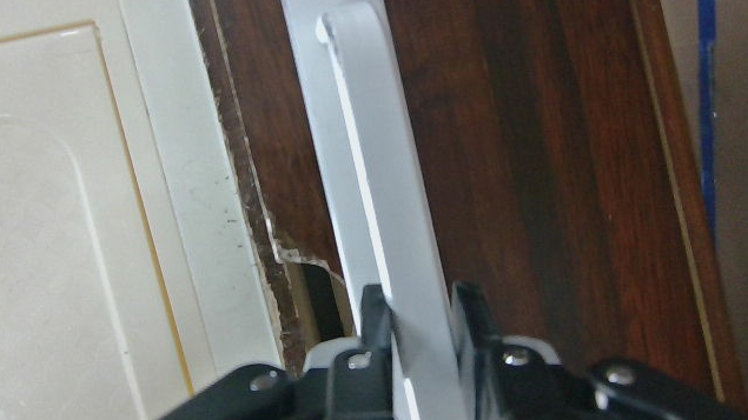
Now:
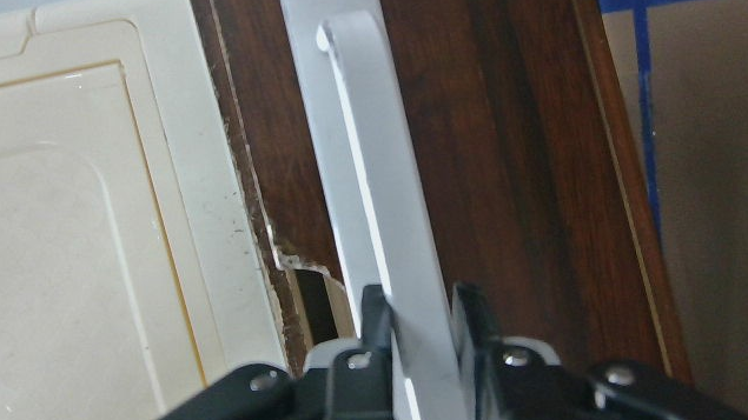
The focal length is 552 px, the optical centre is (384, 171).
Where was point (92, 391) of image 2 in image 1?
[64, 400]
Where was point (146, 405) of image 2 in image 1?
[126, 416]
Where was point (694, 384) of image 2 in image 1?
[746, 400]
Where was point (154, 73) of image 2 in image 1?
[134, 37]
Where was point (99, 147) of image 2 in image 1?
[71, 122]
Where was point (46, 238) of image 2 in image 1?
[10, 226]
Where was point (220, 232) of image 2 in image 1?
[210, 222]
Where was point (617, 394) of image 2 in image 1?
on the gripper
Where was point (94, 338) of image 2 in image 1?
[67, 340]
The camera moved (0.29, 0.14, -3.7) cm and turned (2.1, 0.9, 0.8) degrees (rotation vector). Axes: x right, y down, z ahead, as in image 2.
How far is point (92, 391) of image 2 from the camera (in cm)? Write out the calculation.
In image 1: (64, 400)
Lens distortion: small
Corrected for the turn = (64, 400) rotated by (-2.1, -0.9, -0.8) degrees = (50, 431)
Parallax in x = 50 − 92 = -42 px
Pixels from centre = 50 − 384 = -334 px
Depth = (focal length × move right − pixels from centre × move ahead) / parallax = (552 × 0.29 − (-334) × (-3.7)) / (-42) = (160.08 − 1235.8) / (-42) = -1075.72 / (-42) = 25.6 cm
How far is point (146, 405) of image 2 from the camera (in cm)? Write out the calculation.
In image 1: (126, 416)
Lens distortion: small
Corrected for the turn = (126, 416) rotated by (-2.1, -0.9, -0.8) degrees = (114, 446)
Parallax in y = 446 − 405 = 41 px
Pixels from centre = 446 − 171 = 275 px
Depth = (focal length × move down − pixels from centre × move ahead) / parallax = (552 × 0.14 − 275 × (-3.7)) / 41 = (77.28 − (-1017.5)) / 41 = 1094.78 / 41 = 26.7 cm
